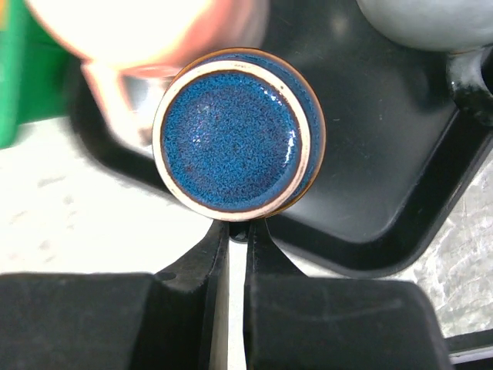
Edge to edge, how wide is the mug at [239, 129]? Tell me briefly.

Probably around 0.057 meters.

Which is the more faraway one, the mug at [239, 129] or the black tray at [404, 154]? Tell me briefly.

The black tray.

